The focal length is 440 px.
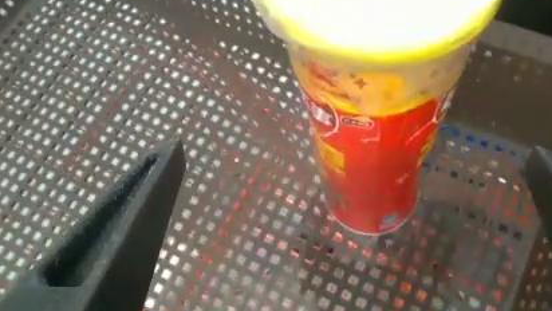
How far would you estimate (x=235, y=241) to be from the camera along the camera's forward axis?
1.025ft

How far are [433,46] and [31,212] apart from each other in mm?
333

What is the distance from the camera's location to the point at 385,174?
0.624ft

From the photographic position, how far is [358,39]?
109mm

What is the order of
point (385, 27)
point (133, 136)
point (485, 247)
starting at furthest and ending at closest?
point (133, 136)
point (485, 247)
point (385, 27)

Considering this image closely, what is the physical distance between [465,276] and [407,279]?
1.52 inches

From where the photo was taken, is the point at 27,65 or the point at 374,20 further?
the point at 27,65

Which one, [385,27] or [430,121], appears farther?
[430,121]

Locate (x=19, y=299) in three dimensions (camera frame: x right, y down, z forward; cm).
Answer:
(-4.5, 2.6, 8.0)

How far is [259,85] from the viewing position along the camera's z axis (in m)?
0.356

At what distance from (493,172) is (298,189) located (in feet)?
0.460

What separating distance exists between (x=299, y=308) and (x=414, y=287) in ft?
0.256

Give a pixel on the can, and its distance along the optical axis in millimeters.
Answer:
(381, 111), 137 millimeters

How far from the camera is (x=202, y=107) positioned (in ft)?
1.170

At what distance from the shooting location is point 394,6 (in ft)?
0.363

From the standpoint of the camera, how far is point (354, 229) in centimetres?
29.1

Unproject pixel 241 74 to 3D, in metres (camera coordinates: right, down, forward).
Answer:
(-0.026, -0.065, 0.364)

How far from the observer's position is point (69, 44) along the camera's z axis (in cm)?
40.3
